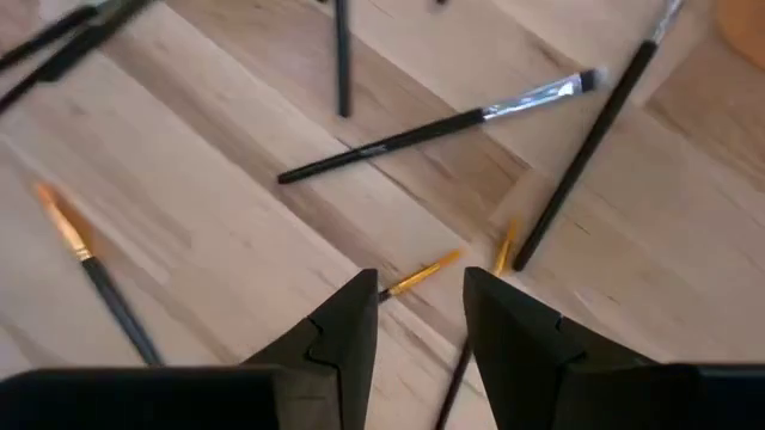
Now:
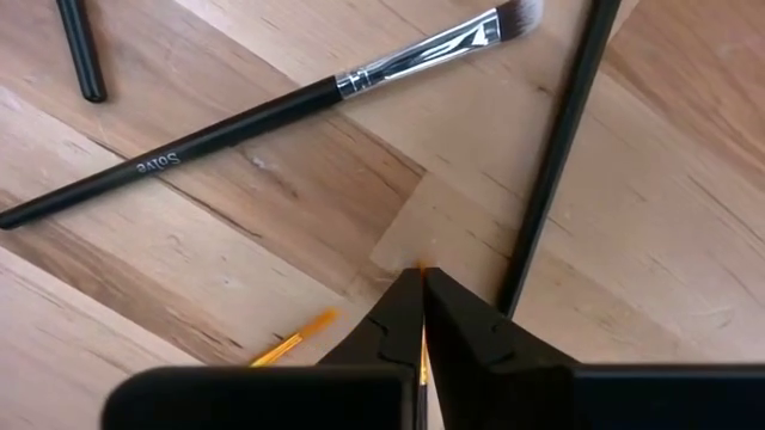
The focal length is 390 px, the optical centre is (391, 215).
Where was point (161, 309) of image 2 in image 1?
[353, 241]
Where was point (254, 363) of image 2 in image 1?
[402, 282]
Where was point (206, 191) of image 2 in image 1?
[394, 170]
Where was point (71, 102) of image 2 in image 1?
[328, 115]
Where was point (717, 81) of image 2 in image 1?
[727, 121]
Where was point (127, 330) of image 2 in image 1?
[330, 252]
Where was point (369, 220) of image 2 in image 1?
[490, 195]
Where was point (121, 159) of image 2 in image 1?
[349, 149]
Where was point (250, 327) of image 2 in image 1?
[405, 257]
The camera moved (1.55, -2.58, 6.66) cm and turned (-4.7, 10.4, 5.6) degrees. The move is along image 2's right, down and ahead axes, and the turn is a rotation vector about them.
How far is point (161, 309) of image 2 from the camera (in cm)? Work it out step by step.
Match in image 1: (353, 241)
Lens distortion: small
Corrected for the turn = (353, 241) rotated by (4.7, -10.4, -5.6) degrees = (281, 217)
Parallax in x = 281 - 161 = 120 px
Pixels from centre = 281 - 391 = -110 px
Depth = (focal length × move right - pixels from centre × move ahead) / parallax = (390 × 1.55 - (-110) × 6.66) / 120 = (604.5 - (-732.6)) / 120 = 1337.1 / 120 = 11.1 cm
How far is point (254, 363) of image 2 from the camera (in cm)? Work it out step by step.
Match in image 1: (402, 282)
Lens distortion: small
Corrected for the turn = (402, 282) rotated by (4.7, -10.4, -5.6) degrees = (336, 252)
Parallax in y = 252 - 363 = -111 px
Pixels from centre = 252 - 215 = 37 px
Depth = (focal length × move down - pixels from centre × move ahead) / parallax = (390 × (-2.58) - 37 × 6.66) / (-111) = (-1006.2 - 246.42) / (-111) = -1252.62 / (-111) = 11.3 cm
